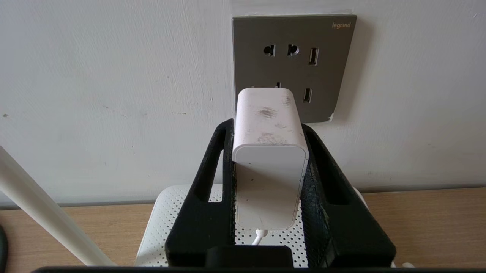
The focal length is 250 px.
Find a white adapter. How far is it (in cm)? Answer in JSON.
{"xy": [270, 152], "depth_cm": 9.6}
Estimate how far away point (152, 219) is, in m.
0.221
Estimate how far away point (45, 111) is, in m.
0.210
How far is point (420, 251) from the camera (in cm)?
23.9
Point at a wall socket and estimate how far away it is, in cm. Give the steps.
Location: (291, 48)
Opposite edges: (234, 70), (344, 68)
Apparent size = sqrt((344 - 234)^2 + (70 - 68)^2) = 110 px
Physical size: about 8.4 cm
Depth = focal length * physical size / apparent size = 250 * 8.4 / 110 = 19.1 cm
